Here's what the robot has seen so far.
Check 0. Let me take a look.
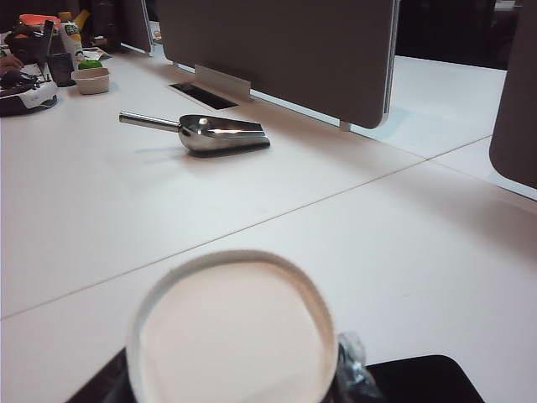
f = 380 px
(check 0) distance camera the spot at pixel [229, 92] It's 108.0 cm away.
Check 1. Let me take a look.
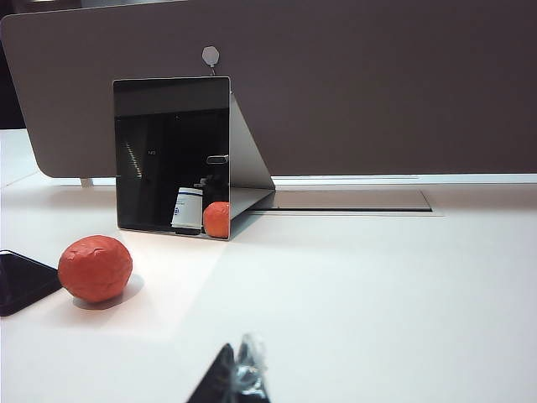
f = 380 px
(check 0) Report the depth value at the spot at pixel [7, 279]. I'd say 41.1 cm.
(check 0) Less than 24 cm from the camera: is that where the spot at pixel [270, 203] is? Nope
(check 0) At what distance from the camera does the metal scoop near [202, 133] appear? Looks like 65.9 cm.
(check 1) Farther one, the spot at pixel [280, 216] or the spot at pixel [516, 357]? That's the spot at pixel [280, 216].
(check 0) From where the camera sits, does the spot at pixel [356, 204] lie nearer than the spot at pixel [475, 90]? Yep
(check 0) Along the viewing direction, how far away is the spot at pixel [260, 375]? 8.6 cm, roughly.
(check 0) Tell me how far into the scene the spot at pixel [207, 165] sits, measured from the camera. It's about 64.9 cm away.
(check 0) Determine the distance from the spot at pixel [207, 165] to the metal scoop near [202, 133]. About 5.7 cm, straight-line.
